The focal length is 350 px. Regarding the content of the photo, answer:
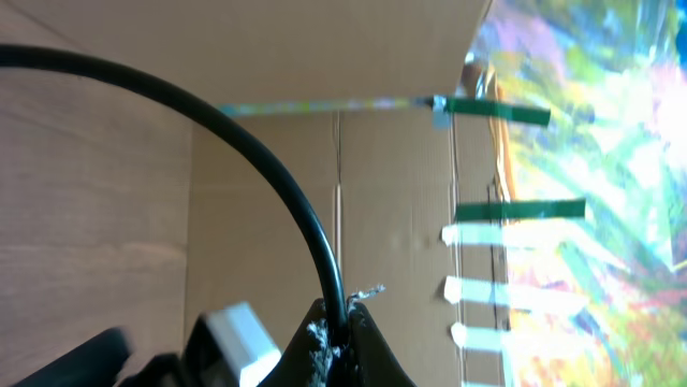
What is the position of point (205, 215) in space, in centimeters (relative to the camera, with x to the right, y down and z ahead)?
(-39.7, 6.1, 99.5)

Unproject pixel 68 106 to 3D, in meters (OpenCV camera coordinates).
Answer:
(-0.507, -0.160, 0.633)

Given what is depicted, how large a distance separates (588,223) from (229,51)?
0.918 m

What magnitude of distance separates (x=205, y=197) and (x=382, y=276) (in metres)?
0.548

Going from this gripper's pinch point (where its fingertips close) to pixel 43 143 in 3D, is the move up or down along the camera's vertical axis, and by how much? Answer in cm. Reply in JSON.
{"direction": "up", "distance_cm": 11.9}

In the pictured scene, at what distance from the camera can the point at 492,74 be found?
924 mm

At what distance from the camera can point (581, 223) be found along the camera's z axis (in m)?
0.853

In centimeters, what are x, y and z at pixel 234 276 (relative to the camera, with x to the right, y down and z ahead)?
(-30.3, 22.8, 96.0)

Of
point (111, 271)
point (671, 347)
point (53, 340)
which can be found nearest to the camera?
point (53, 340)

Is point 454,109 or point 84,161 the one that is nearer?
point 84,161

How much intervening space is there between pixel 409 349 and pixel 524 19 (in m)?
0.919

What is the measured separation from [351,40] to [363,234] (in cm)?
47.9

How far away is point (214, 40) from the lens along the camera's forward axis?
653mm

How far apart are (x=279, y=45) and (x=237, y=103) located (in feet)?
1.094

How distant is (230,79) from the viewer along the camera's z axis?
0.811m

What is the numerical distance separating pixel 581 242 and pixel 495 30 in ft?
1.946

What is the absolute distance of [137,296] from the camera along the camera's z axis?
0.788 metres

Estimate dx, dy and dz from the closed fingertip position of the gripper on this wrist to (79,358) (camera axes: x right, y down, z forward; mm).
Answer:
(-127, 46, 72)

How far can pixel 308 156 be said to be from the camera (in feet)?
3.184

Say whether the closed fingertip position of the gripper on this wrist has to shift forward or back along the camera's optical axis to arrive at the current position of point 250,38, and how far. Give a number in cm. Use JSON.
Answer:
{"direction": "forward", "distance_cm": 55.4}

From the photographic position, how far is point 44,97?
590 mm

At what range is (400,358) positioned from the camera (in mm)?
875

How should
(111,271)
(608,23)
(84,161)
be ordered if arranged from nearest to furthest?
(84,161) → (111,271) → (608,23)

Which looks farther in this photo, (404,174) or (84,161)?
(404,174)

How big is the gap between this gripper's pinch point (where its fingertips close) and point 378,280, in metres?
0.834

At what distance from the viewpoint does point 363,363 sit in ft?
0.200

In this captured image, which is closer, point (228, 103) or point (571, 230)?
point (571, 230)
